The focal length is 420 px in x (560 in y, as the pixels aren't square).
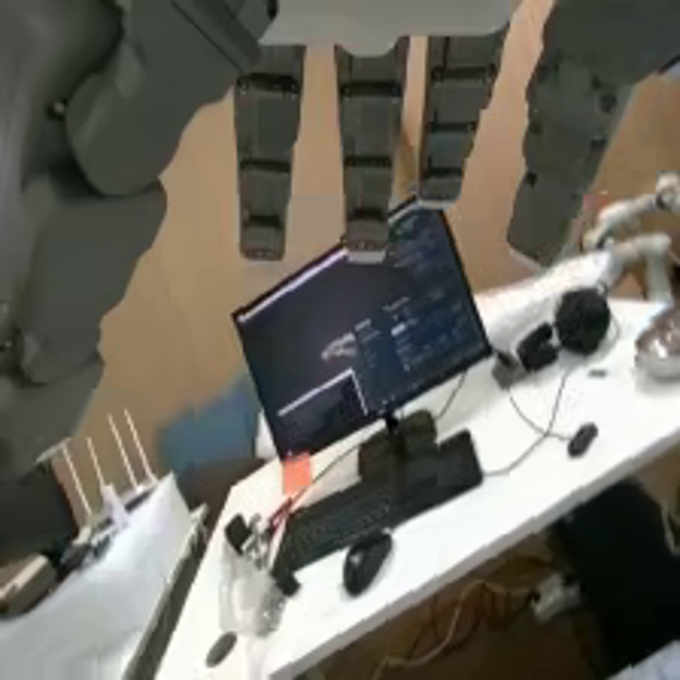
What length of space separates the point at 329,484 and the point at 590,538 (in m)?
0.59

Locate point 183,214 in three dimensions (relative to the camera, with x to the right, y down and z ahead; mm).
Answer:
(-1077, -630, 2782)

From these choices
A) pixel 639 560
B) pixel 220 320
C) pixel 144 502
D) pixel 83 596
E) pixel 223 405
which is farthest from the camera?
pixel 220 320

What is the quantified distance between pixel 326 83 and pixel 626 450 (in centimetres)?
261.8

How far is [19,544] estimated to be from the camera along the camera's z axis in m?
0.90

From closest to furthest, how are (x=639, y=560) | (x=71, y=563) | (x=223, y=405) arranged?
(x=639, y=560)
(x=71, y=563)
(x=223, y=405)

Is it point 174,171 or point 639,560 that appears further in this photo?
point 174,171

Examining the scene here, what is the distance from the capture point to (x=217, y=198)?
279.0cm

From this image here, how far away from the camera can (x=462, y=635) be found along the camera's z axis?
1.45m

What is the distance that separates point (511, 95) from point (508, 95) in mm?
20

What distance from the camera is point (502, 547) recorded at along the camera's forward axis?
638mm

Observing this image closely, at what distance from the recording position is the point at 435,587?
638 millimetres

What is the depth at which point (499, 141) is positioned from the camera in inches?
104.74

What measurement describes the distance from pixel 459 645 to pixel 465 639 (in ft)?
0.09

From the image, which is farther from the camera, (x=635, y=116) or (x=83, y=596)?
(x=635, y=116)

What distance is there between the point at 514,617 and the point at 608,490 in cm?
63.7

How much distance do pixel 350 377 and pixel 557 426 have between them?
45.1cm

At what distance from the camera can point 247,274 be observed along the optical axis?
2.85 m

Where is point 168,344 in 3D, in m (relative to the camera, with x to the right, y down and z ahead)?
(-1.206, 0.031, 2.847)

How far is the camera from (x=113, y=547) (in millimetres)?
991

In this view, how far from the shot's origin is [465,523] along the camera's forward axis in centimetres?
69.4

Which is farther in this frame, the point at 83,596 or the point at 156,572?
the point at 156,572

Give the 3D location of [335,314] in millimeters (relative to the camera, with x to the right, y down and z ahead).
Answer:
(-21, -44, 1008)
